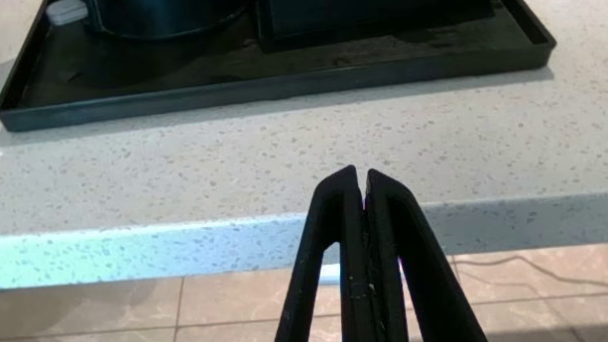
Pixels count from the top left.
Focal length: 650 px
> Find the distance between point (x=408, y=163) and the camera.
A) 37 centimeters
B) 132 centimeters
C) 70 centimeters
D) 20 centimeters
A
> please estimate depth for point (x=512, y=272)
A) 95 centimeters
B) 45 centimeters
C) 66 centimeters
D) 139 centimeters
D
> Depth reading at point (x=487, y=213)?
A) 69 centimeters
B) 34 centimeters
B
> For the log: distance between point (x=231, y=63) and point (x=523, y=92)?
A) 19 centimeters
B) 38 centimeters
A
